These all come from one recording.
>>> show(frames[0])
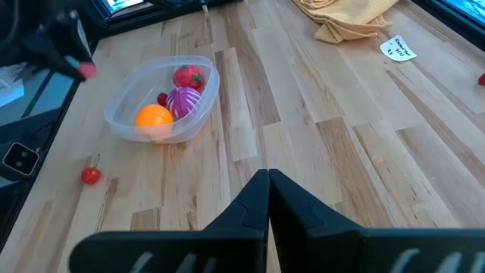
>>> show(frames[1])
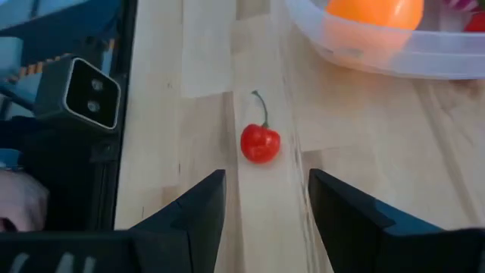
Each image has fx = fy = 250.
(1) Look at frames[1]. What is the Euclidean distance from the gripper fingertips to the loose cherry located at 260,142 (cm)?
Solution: 5.6 cm.
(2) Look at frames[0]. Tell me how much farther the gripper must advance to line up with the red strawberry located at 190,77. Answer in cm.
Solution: 30.9 cm.
